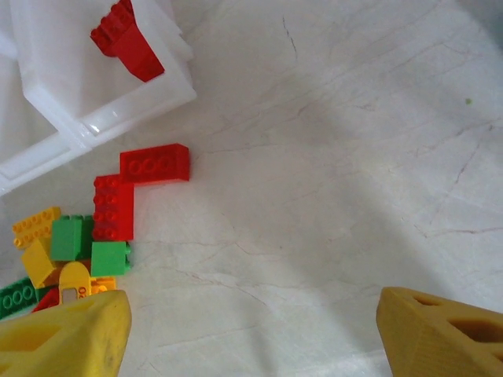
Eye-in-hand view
Measured along the camera's axes, the move that sends the red lego at pixel (165,164) to where the green brick at pixel (18,296) is comes to 17.1 cm to the left, 13.5 cm down and 5.3 cm forward.
If the robot picked up the red lego at pixel (165,164), it would carry it to the green block at pixel (72,232) by moving it to the left in the frame.
